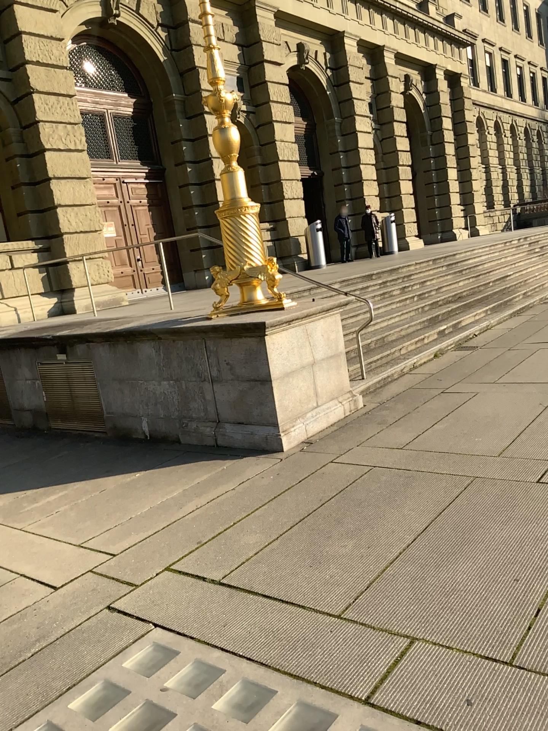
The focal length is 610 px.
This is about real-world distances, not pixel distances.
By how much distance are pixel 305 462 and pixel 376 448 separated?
57cm

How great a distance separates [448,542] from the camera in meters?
3.10

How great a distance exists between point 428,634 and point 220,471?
2.59 m

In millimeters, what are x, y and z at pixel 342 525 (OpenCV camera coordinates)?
(405, 974, 3523)

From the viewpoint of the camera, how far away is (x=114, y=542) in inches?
148

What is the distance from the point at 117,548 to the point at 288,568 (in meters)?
1.16

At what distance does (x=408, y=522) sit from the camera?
11.2ft

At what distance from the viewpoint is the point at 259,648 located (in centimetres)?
253

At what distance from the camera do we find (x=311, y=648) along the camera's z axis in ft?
8.07

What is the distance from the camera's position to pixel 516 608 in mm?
2475

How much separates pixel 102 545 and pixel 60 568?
0.30m

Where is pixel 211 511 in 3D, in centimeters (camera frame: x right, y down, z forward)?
(-41, 102, 405)

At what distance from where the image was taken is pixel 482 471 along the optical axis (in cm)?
399

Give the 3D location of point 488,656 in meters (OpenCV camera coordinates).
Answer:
(0.79, 1.09, 2.22)

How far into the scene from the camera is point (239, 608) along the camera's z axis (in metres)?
2.83

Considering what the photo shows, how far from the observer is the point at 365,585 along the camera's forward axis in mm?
2840
